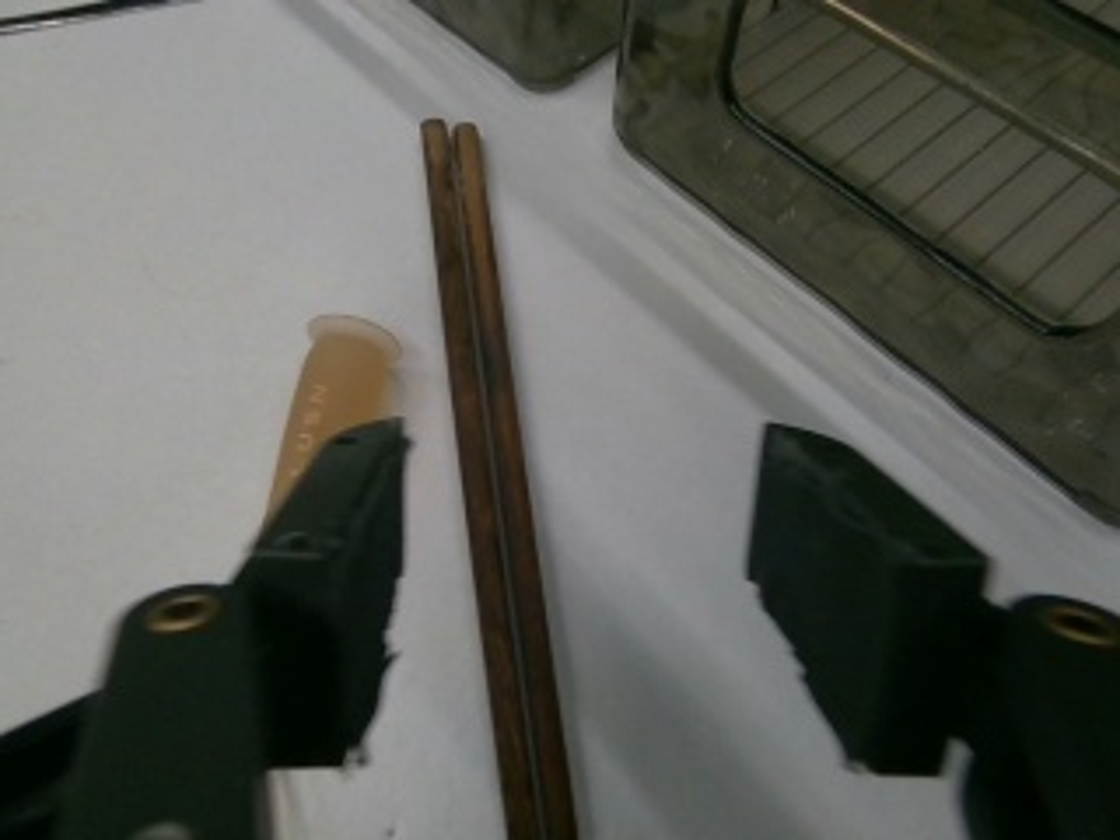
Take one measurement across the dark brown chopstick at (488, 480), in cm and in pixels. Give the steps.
Real size ≈ 1.3 cm
Edges: (463, 484), (525, 476)
Size in the image = √((525 - 463)² + (484 - 476)²) = 63 px
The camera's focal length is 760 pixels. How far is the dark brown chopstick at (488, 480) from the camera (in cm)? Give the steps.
Distance = focal length · real size / size in the image = 760 · 1.3 / 63 = 15.7 cm
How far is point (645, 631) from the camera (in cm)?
14.2
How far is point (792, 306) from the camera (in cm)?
17.3
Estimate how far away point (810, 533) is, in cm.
8.5
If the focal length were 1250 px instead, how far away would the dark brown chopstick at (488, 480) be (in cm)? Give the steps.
Distance = focal length · real size / size in the image = 1250 · 1.3 / 63 = 25.8 cm
